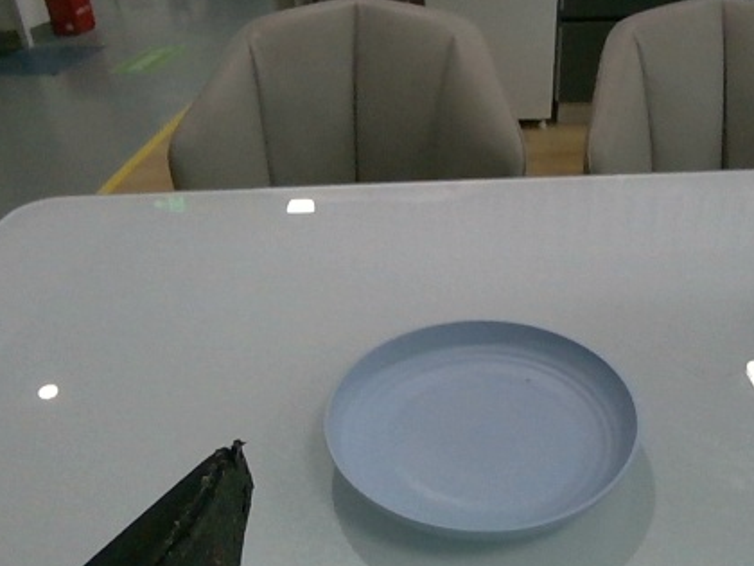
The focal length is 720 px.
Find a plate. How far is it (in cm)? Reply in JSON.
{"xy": [483, 423], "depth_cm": 47.7}
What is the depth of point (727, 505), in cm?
41.5
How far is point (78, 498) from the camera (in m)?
0.433
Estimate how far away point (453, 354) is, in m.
0.529
